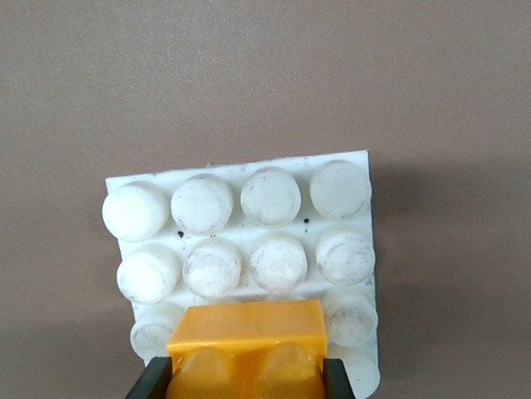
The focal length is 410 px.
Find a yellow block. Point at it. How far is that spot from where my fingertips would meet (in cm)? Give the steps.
Where the fingertips would meet: pixel (246, 378), depth ≈ 16.4 cm
Yellow block: pixel (253, 356), depth ≈ 15.6 cm
Forward = object depth − fingertip depth = 15.6 − 16.4 = -0.8 cm
Right of the fingertips ≈ 0.3 cm
Down from the fingertips ≈ -1.2 cm
Straight-line distance = √(forward² + right² + down²) = √((-0.8)² + 0.3² + (-1.2)²) = 1.5 cm
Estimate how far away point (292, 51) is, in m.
0.188
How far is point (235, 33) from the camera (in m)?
0.187
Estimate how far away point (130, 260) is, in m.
0.192
